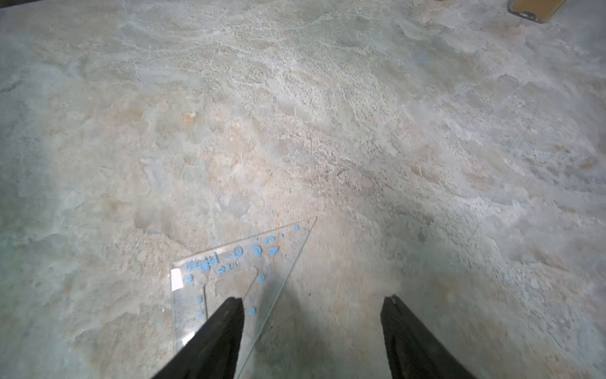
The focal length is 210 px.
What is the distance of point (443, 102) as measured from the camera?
0.180m

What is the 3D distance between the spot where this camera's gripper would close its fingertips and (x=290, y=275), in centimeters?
3.1

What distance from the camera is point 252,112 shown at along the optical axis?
6.61 inches

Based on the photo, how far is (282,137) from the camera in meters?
0.160

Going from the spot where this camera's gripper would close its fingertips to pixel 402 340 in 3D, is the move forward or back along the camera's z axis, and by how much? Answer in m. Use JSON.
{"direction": "back", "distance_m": 0.020}

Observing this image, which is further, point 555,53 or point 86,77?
point 555,53

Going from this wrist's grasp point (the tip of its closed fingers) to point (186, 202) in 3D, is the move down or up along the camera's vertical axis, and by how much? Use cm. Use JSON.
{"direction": "up", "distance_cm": 4.1}

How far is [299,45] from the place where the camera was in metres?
0.202

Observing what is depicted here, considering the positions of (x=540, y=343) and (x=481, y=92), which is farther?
(x=481, y=92)

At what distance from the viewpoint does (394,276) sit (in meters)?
0.125

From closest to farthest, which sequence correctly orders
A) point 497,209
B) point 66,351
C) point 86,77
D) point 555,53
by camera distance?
point 66,351, point 497,209, point 86,77, point 555,53

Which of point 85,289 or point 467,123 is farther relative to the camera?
point 467,123

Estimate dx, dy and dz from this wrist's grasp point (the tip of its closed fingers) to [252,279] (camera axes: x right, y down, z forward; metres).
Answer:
(-0.033, -0.001, 0.027)

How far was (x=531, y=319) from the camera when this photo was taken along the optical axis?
0.395 feet

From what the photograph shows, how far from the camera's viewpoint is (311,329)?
11.4 centimetres

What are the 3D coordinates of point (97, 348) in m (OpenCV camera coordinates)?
(-0.107, 0.076, 0.107)

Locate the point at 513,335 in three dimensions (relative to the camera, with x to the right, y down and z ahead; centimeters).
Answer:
(11.4, 7.7, 11.7)

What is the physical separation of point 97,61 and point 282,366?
0.257m

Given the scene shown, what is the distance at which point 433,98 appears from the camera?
18.2 centimetres

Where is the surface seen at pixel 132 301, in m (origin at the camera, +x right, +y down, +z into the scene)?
(-0.096, 0.058, 0.115)

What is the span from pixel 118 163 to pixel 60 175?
0.035 meters

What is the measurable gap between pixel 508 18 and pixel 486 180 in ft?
0.688

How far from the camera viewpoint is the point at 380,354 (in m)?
0.110

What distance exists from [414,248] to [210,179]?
139 millimetres

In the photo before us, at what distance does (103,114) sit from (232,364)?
7.36 inches

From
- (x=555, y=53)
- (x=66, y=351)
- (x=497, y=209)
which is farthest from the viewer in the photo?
(x=555, y=53)

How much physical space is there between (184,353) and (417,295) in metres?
0.116
